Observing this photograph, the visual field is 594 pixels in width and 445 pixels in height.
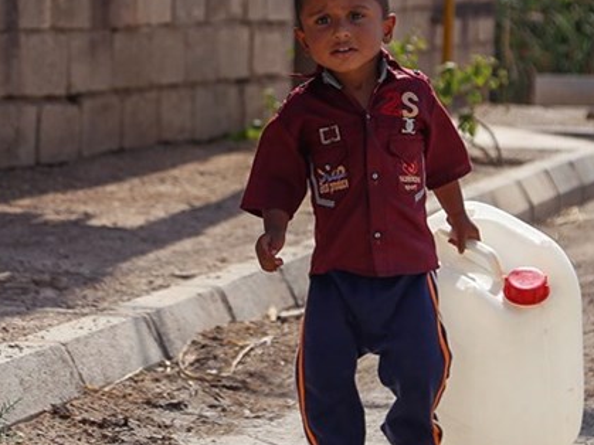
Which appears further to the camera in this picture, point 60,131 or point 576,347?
point 60,131

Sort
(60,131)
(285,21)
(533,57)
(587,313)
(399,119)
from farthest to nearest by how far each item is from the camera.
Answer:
(533,57) > (285,21) > (60,131) > (587,313) > (399,119)

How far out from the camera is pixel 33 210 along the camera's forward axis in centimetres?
867

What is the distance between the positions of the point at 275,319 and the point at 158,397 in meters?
1.28

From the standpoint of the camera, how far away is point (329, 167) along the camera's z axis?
15.8 feet

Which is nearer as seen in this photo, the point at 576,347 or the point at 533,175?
the point at 576,347

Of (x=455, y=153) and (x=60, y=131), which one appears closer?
(x=455, y=153)

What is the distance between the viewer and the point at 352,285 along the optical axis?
4.83 meters

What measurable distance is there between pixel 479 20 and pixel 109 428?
33.6 ft

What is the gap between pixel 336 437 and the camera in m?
4.87

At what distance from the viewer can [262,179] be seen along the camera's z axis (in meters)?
4.89

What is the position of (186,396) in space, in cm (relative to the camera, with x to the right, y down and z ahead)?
(-34, 53, 609)

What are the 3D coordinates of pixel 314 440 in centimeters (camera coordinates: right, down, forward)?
(4, 54, 491)

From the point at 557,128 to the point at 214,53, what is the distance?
3004 millimetres

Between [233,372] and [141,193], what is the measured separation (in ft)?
9.92

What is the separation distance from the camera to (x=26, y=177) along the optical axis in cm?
959

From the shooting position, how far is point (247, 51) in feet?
38.9

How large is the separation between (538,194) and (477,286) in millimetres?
5422

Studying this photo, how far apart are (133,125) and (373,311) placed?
6.13 m

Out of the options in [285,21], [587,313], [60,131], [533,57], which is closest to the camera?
[587,313]

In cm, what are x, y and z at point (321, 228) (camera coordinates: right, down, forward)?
(6, 2, 487)

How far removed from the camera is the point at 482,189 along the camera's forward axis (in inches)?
385

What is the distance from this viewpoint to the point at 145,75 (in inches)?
426
